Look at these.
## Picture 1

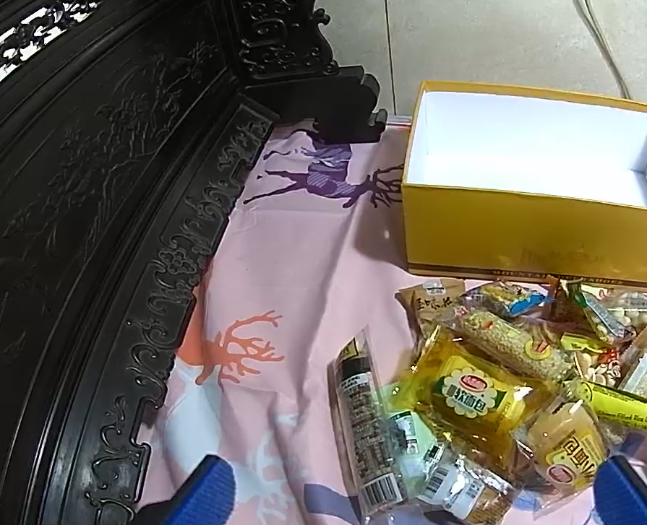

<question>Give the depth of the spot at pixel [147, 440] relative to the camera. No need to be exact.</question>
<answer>39 cm.</answer>
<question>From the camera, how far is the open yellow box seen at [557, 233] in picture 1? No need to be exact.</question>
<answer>37 cm.</answer>
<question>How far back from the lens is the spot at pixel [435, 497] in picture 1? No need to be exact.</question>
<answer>28 cm.</answer>
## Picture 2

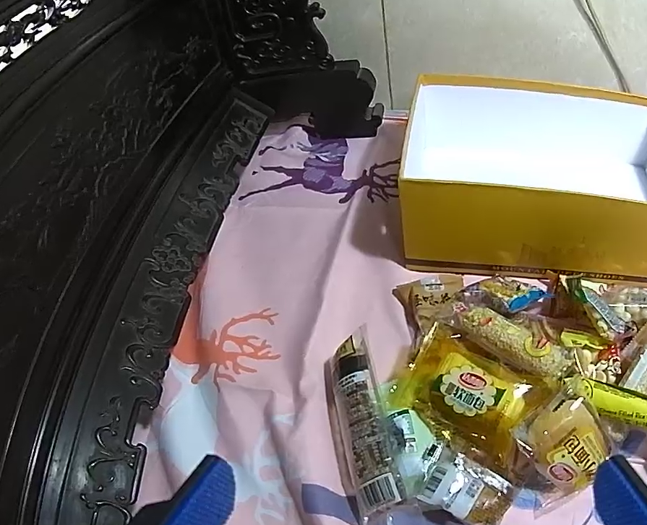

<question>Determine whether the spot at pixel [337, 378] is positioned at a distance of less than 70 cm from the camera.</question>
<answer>Yes.</answer>
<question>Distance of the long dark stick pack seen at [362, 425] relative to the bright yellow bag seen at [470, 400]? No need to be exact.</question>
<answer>9 cm.</answer>
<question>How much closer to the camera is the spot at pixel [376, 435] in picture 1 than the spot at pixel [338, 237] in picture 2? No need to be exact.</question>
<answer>19 cm.</answer>
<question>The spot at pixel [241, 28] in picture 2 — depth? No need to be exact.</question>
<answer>54 cm.</answer>
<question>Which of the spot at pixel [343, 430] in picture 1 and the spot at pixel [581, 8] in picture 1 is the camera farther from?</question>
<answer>The spot at pixel [581, 8] in picture 1.</answer>
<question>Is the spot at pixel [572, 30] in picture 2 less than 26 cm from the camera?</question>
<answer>No.</answer>
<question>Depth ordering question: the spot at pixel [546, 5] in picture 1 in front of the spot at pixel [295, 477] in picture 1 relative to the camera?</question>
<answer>No.</answer>
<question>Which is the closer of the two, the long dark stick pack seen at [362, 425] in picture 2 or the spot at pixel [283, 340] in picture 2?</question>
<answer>The long dark stick pack seen at [362, 425] in picture 2.</answer>
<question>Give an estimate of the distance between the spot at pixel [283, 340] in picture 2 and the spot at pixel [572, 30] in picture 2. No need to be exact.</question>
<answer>58 cm.</answer>
